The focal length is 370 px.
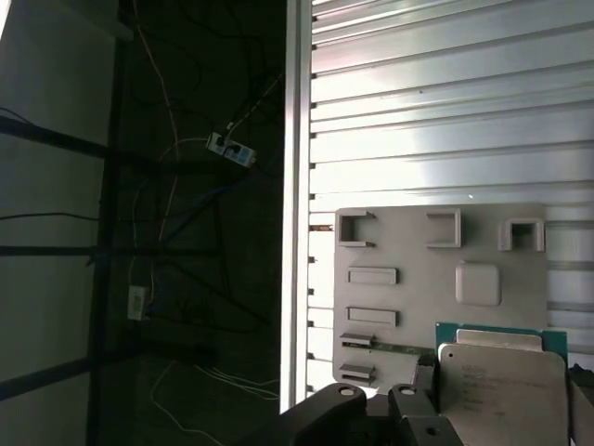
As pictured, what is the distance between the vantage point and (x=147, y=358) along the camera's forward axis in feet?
4.716

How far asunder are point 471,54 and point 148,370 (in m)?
1.484

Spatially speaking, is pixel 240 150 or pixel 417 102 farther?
pixel 240 150

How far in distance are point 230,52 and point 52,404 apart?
55.80 inches

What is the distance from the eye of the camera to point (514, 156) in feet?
1.183

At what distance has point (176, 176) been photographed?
1440 mm

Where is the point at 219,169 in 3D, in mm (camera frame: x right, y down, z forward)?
(-282, -225, 1368)

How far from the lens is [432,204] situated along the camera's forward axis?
0.389 metres

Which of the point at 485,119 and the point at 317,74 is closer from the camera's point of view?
the point at 485,119

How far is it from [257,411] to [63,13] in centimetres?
155.4

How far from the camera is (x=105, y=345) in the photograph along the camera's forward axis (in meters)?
1.512

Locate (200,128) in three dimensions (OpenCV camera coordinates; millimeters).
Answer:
(-362, -389, 1408)

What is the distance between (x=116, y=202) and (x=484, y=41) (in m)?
1.513

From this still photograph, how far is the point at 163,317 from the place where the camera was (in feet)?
4.664

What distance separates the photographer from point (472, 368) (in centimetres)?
14.7

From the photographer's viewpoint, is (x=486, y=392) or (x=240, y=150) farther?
(x=240, y=150)

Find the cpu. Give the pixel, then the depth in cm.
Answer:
[501,394], 14.1 cm

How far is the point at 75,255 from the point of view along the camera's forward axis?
1.426 meters

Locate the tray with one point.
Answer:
[418, 251]
